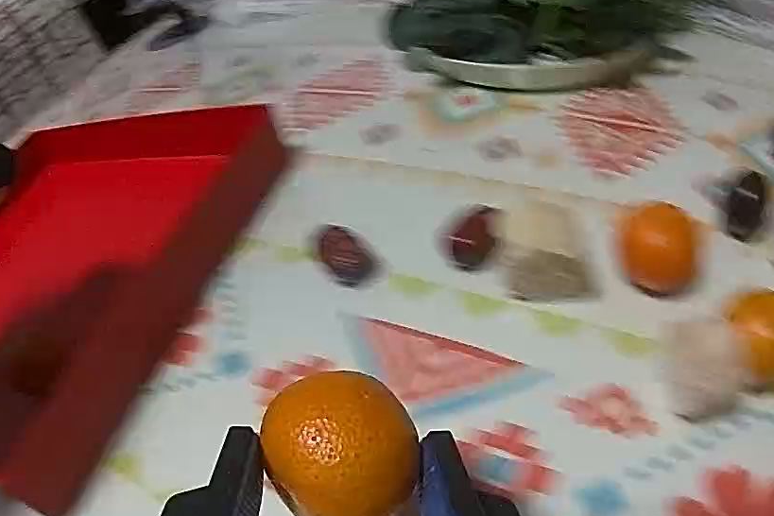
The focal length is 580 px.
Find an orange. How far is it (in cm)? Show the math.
Pixel: (335, 437)
Opposite edges: (290, 385), (390, 512)
Span in the image = sqrt((390 - 290)**2 + (512 - 385)**2) = 162 px
Physical span ~ 3.3 cm
Depth = focal length * physical span / span in the image = 580 * 3.3 / 162 = 11.8 cm
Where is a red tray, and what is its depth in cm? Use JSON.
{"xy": [67, 292], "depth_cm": 29.9}
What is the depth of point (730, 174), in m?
0.232
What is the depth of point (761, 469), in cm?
14.4
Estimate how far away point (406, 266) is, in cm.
24.8
